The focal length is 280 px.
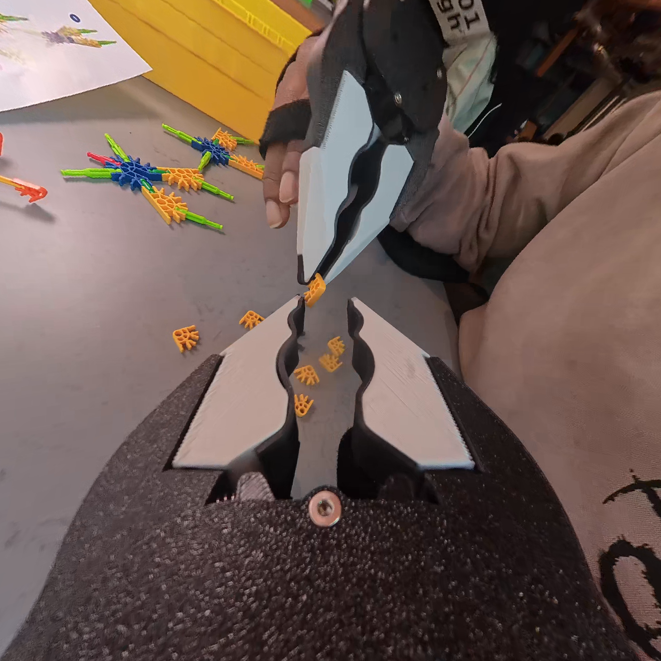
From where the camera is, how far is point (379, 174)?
16.0 centimetres

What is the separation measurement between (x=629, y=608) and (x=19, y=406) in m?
0.340

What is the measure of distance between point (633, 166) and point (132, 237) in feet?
1.390

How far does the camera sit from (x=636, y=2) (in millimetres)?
3761

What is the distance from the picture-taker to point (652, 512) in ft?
0.555

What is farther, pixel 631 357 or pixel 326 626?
pixel 631 357

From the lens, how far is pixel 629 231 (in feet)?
0.783

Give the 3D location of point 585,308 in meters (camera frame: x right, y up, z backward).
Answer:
(0.220, 0.019, -0.241)

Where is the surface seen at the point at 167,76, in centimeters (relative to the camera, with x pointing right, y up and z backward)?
(-18.5, 28.9, -32.0)

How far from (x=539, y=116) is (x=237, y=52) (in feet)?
18.334

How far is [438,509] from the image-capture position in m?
0.052

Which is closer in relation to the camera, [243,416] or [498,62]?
[243,416]

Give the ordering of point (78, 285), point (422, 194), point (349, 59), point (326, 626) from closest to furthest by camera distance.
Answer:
point (326, 626)
point (349, 59)
point (78, 285)
point (422, 194)

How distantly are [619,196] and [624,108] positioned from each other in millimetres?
109

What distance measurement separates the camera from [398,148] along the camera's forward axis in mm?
166

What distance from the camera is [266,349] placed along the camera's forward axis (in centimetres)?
9.9

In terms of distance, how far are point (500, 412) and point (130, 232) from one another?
1.100ft

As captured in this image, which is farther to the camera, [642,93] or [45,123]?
[642,93]

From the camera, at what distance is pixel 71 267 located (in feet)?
0.552

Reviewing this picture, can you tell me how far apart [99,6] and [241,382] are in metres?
0.440

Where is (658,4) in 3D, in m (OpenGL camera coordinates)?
(4.283, 4.266, -3.671)

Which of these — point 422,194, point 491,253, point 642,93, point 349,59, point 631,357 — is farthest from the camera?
point 642,93

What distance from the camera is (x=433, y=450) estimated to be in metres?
0.066
